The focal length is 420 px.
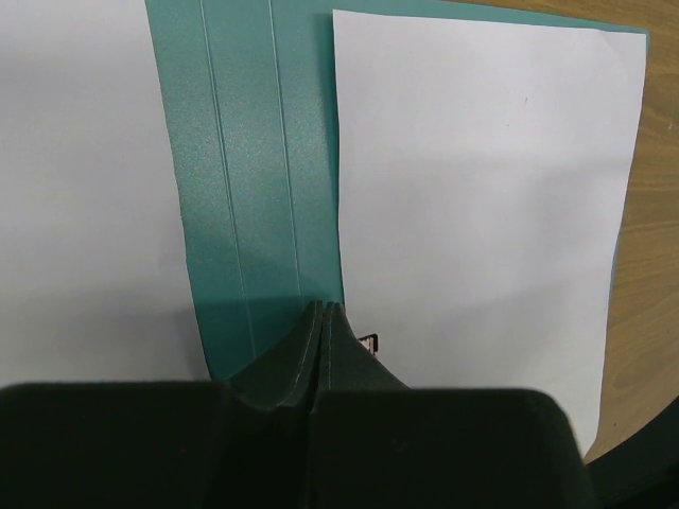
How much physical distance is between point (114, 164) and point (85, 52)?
0.086 ft

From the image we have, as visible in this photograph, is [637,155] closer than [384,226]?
No

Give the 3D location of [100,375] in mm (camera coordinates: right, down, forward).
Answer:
(-68, 33, 116)

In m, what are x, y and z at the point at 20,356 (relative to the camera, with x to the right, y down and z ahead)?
(-0.082, 0.025, 0.104)

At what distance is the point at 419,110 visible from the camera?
0.153 meters

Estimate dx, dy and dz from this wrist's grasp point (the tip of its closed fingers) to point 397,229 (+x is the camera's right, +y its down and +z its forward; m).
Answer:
(0.028, -0.030, 0.012)

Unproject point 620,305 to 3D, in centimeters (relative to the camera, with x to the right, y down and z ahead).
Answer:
(19.9, 3.3, 29.5)

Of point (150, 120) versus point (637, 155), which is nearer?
point (150, 120)

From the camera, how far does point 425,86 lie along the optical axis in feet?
0.500

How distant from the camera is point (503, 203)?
19.2cm

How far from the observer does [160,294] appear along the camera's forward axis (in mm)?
119

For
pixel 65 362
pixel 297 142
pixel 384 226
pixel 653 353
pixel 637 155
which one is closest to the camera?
pixel 65 362

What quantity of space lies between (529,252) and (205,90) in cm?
17.4

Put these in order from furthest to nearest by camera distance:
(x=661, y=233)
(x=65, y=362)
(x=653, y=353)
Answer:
(x=653, y=353)
(x=661, y=233)
(x=65, y=362)

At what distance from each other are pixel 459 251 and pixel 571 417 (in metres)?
0.191

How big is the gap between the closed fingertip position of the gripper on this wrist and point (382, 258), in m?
0.031

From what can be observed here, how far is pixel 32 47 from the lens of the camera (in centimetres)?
9.1

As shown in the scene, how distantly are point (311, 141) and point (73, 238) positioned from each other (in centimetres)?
7.2

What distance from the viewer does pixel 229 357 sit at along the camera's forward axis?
0.136 m

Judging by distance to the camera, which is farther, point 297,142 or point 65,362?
point 297,142

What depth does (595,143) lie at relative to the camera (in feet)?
0.740

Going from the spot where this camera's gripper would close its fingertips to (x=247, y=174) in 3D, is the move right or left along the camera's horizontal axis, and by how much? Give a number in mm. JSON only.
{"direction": "left", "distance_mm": 22}

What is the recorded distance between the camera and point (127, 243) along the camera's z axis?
0.366 ft

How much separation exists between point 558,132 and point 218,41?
0.169 m

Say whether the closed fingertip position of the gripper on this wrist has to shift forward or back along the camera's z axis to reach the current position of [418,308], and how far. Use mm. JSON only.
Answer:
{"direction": "forward", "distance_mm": 29}

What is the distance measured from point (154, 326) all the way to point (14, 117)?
62mm

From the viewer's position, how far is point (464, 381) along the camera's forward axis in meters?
0.209
